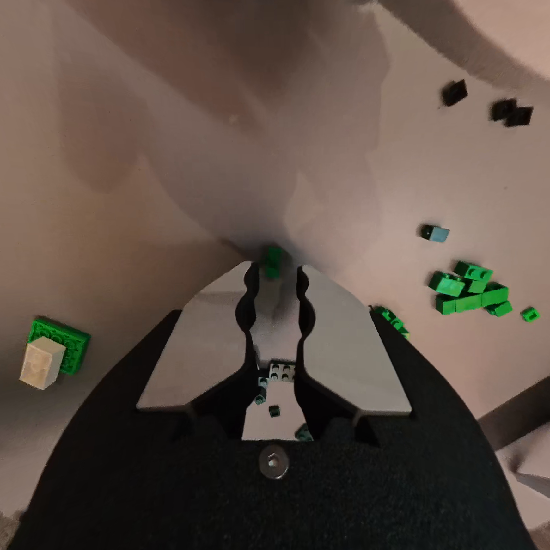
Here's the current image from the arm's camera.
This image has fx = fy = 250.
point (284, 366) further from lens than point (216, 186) yep
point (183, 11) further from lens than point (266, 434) nope
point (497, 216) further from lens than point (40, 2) yep
